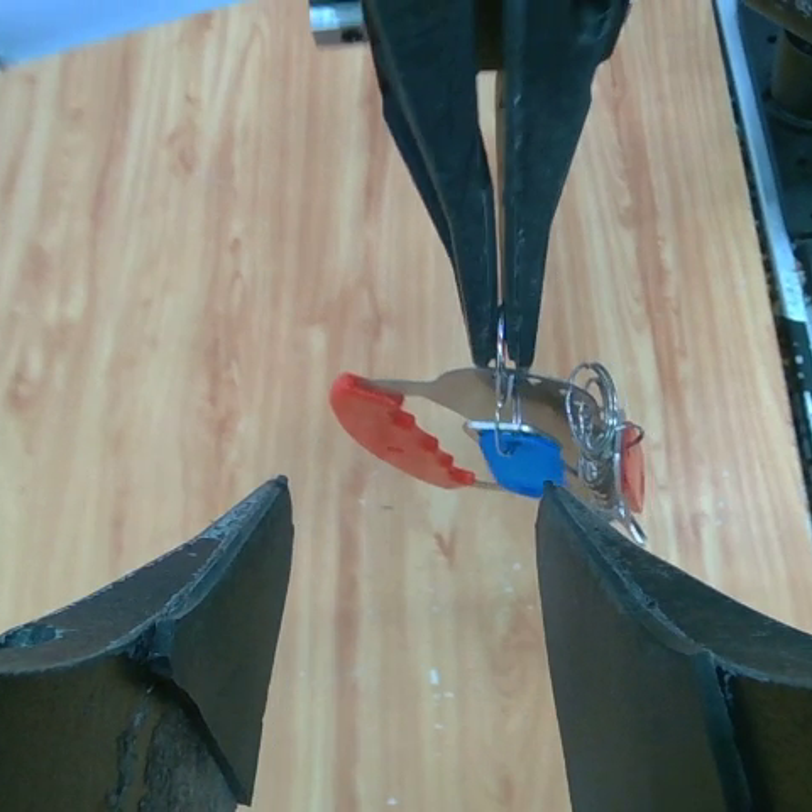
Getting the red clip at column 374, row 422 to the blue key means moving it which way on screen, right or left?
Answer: Right
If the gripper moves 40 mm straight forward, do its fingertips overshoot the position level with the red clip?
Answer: No
